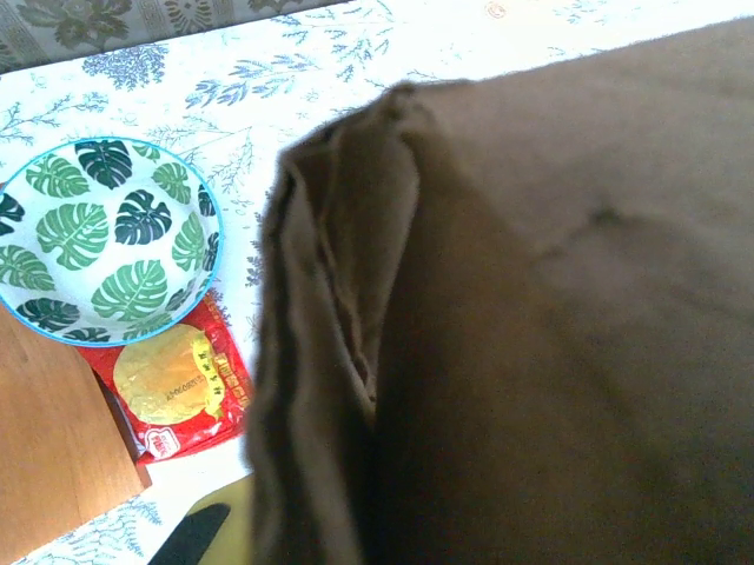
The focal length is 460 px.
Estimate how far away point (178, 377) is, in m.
0.278
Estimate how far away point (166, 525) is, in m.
0.279
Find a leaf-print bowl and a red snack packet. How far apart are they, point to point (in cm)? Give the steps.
Leaf-print bowl: at (111, 224), depth ≈ 29.8 cm
Red snack packet: at (179, 383), depth ≈ 27.7 cm
Gap across the image ≈ 11.3 cm
Depth gap = 29.8 − 27.7 = 2.1 cm
Total distance = √(gap across the image² + depth gap²) = √(11.3² + 2.1²) = 11.5 cm
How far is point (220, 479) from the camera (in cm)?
29.0
